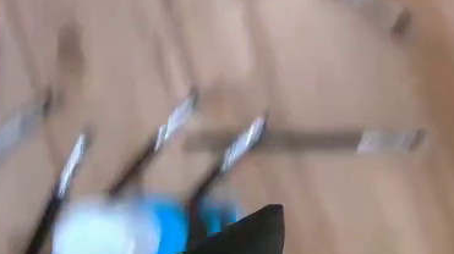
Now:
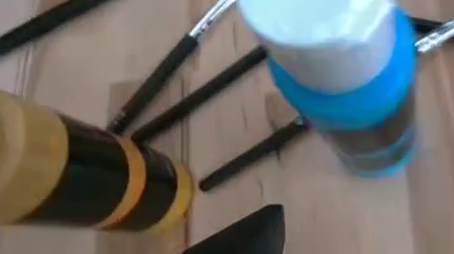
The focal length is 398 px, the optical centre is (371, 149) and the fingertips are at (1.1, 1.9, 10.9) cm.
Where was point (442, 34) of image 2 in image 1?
[236, 150]
